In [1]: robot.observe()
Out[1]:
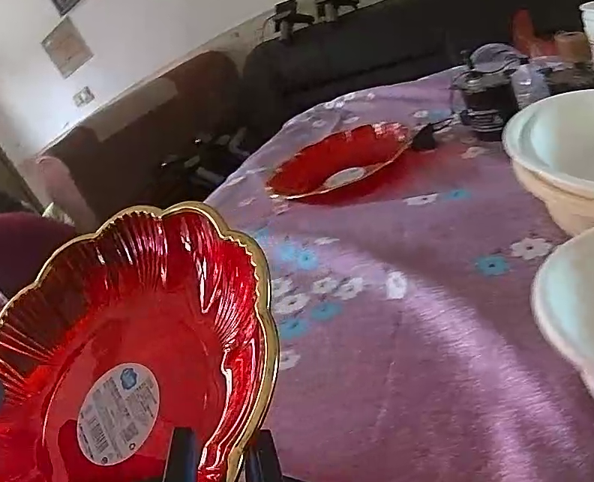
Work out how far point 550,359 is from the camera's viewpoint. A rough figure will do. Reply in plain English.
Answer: Close to 0.2 m.
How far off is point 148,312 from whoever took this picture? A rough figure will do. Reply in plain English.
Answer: Approximately 0.2 m.
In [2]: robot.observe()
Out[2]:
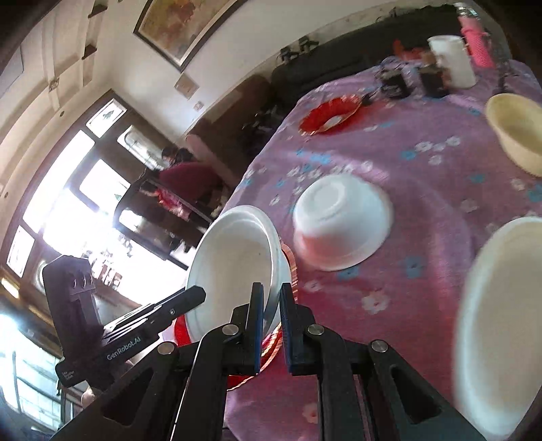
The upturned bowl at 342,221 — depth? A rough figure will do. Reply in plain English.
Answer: That's 0.2 m.
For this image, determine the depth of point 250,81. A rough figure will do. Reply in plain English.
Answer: The camera is 1.5 m from point 250,81.
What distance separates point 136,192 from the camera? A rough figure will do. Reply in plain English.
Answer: Maybe 0.9 m.
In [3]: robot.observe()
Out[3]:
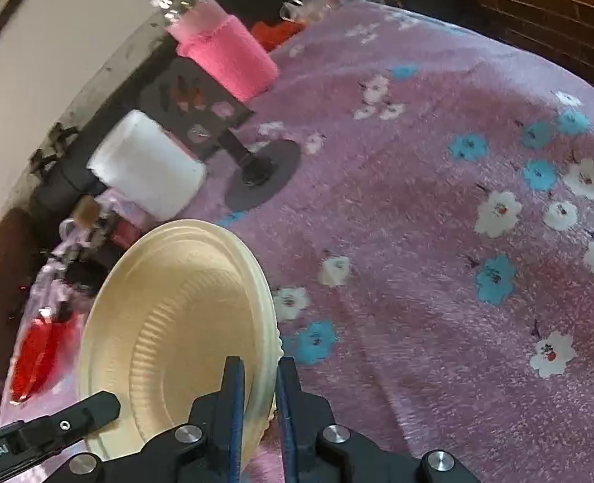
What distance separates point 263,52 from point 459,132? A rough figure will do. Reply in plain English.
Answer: Close to 0.3 m.
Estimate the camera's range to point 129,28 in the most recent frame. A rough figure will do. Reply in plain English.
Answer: Roughly 1.2 m from the viewpoint.
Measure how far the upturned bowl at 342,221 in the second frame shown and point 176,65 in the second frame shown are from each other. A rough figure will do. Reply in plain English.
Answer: Roughly 2.7 m in a straight line.
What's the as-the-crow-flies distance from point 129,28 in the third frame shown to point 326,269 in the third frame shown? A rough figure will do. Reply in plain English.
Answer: Straight line: 1.6 m.
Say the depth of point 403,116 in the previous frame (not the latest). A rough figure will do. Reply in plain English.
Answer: I'd say 0.3 m.
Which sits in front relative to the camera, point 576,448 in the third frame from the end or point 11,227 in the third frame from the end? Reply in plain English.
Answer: I'd say point 576,448 in the third frame from the end.
